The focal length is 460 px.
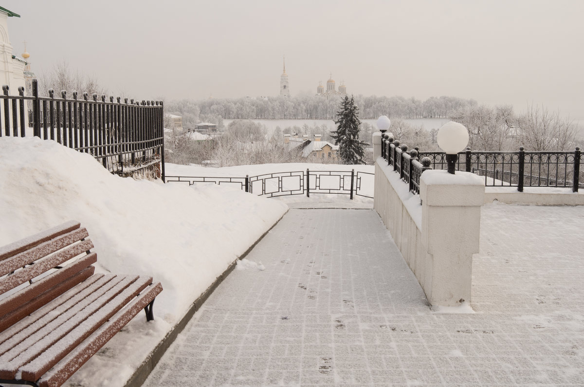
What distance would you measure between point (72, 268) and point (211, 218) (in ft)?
14.0

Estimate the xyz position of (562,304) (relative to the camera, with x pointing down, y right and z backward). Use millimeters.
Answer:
(1225, 2984, -5094)

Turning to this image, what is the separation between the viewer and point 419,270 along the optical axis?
5.74 meters

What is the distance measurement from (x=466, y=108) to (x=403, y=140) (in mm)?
9891

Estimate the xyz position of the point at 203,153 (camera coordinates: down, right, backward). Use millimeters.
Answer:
(-5363, -11871, -62031)

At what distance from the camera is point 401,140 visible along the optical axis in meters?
66.2

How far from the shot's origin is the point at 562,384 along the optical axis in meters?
3.42

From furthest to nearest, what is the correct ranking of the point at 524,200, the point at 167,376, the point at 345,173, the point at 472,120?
the point at 472,120, the point at 345,173, the point at 524,200, the point at 167,376

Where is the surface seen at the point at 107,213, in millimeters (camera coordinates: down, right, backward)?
(238, -2199, -5496)

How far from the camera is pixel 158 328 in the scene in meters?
3.99

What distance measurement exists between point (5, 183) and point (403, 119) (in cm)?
7680

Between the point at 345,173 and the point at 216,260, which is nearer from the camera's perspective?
the point at 216,260

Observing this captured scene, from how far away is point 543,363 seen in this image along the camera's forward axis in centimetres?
373

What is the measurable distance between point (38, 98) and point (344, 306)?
5519 millimetres

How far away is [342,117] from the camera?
50812 mm

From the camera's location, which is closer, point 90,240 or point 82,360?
point 82,360

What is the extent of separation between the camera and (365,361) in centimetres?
376

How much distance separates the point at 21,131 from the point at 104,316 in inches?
193

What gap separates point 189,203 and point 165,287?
3484 mm

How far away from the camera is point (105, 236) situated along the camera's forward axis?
500cm

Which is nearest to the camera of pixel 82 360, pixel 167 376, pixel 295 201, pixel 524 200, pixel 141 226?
pixel 82 360

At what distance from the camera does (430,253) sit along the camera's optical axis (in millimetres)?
4914
